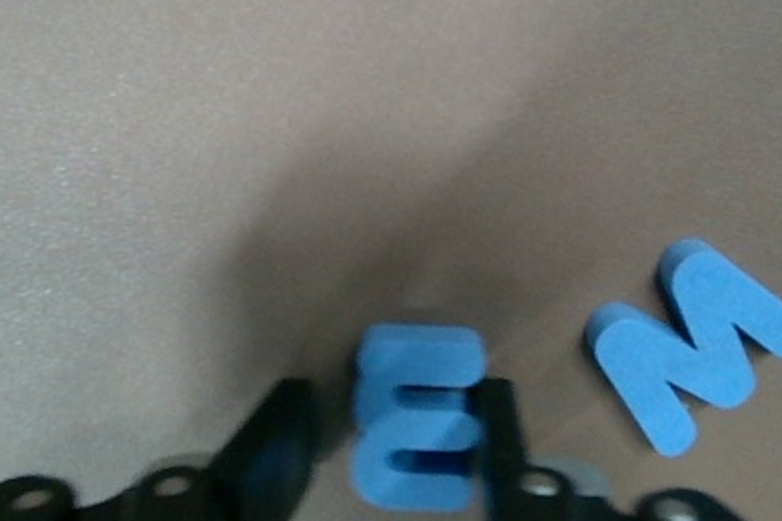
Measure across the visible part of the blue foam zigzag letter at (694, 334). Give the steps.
Actual size ≈ 3.3 cm
Edges: (621, 396), (757, 282)
Apparent size = sqrt((757 - 621)^2 + (396 - 282)^2) = 177 px
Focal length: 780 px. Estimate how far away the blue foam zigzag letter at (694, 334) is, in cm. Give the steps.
Distance from the camera = focal length * actual size / apparent size = 780 * 3.3 / 177 = 14.5 cm
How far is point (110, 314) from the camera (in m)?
0.147
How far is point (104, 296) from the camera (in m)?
0.146
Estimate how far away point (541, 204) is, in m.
0.146
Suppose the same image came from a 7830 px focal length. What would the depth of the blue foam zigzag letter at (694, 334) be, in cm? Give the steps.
Distance from the camera = focal length * actual size / apparent size = 7830 * 3.3 / 177 = 146.0 cm
